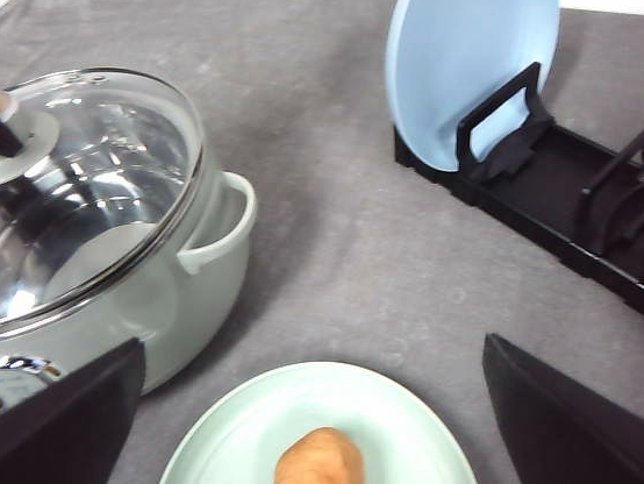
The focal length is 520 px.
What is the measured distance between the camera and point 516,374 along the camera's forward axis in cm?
10.8

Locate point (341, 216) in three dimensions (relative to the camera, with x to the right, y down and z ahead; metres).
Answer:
(0.018, -0.023, 0.482)

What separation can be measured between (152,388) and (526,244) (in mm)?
313

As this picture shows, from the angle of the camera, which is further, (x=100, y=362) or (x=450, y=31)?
(x=450, y=31)

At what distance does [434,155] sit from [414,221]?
6.1 centimetres

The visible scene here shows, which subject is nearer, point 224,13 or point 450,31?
point 450,31

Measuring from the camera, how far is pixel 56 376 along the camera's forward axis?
31.9 cm

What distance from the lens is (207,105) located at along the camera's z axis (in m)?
0.610

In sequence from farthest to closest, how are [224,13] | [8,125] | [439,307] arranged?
[224,13] → [439,307] → [8,125]

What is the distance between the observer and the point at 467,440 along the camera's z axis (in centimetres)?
35.6

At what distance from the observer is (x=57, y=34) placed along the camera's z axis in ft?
2.473

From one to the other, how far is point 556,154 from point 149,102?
35.7cm

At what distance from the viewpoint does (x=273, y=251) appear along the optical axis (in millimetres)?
469

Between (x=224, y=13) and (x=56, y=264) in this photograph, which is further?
(x=224, y=13)

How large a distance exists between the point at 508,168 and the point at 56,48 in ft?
2.079

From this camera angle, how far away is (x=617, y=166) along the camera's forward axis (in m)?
0.379

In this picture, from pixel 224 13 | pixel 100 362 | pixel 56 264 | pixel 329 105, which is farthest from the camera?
pixel 224 13

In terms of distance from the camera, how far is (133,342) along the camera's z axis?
0.122 m

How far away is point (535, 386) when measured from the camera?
0.102m

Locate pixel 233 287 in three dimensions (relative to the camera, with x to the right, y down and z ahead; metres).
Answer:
(-0.067, 0.035, 0.395)

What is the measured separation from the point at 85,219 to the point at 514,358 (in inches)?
17.59

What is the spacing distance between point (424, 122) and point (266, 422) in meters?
0.268

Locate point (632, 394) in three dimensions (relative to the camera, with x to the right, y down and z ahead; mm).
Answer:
(208, 102, 359)
